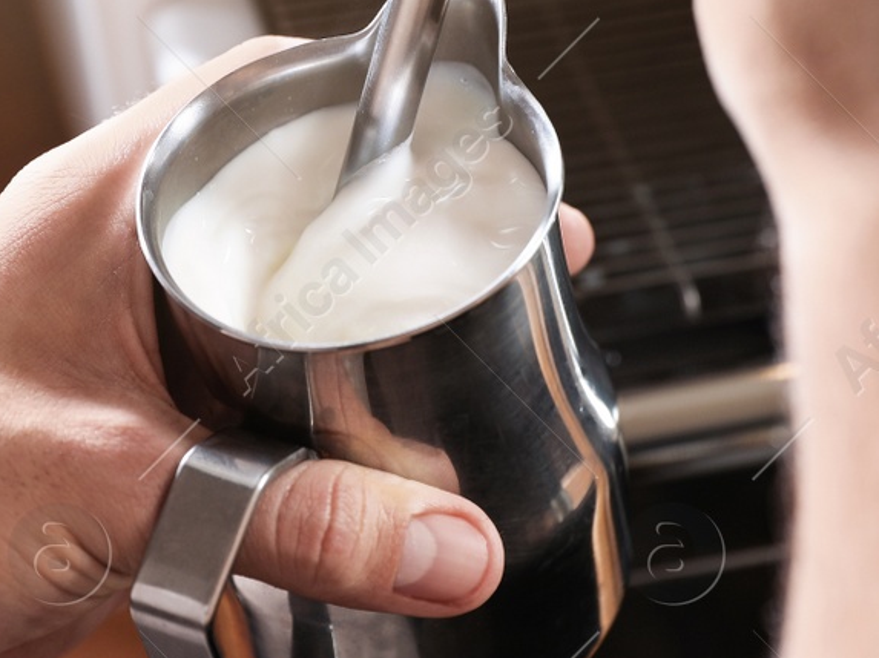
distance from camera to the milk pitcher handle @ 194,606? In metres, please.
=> 0.399
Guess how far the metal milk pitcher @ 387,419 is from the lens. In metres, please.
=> 0.406
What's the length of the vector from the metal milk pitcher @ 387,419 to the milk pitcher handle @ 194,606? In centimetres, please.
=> 4.2
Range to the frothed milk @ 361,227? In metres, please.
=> 0.427
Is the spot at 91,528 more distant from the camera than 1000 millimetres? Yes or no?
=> no
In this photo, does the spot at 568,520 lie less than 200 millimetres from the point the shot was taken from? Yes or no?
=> no
